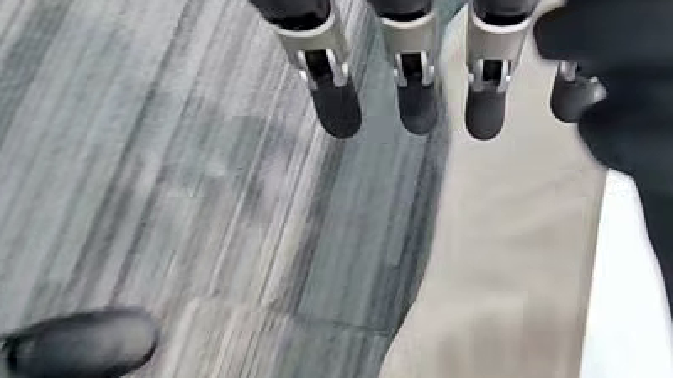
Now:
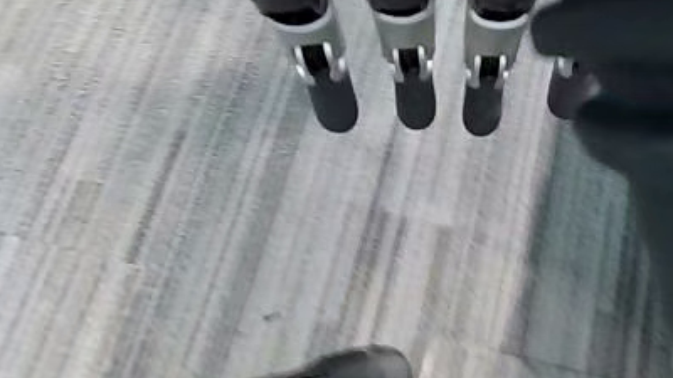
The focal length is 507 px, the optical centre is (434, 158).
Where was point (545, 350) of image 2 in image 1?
[322, 306]
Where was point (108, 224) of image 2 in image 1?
out of view
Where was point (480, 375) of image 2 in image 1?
[244, 334]
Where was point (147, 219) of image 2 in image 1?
out of view
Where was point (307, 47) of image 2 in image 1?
on the gripper
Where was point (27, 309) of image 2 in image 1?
out of view
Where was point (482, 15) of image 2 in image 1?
on the gripper
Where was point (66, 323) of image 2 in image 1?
out of view
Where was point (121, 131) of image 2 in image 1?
out of view
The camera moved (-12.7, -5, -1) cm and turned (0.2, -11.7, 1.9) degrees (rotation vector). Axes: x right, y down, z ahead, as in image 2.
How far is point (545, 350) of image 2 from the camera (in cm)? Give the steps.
Same point in image 1: (322, 306)
Lens distortion: small
With the camera's turn undone = (322, 306) rotated by (-0.2, 11.7, -1.9) degrees = (432, 306)
Disparity in x = 432 - 545 = -113 px
Pixels from centre = 432 - 434 = -2 px
Depth = (focal length * move right - pixels from centre * move ahead) / disparity = (507 * (-12.7) - (-2) * (-1)) / (-113) = (-6438.9 - 2) / (-113) = -6440.9 / (-113) = 57.0 cm
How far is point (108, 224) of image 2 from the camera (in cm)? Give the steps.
Same point in image 1: out of view, so can't triangulate
Depth ~ 52.4 cm
